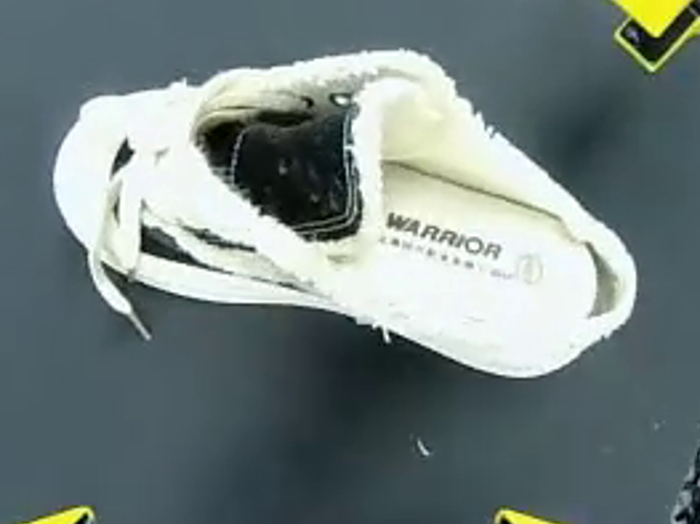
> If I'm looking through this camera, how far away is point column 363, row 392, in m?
Roughly 0.247 m.
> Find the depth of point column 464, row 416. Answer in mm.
Close to 244 mm.
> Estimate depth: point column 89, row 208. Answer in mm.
Maybe 230 mm.
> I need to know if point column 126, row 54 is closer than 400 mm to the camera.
yes
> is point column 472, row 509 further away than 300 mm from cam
no
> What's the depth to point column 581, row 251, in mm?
225 mm or so.
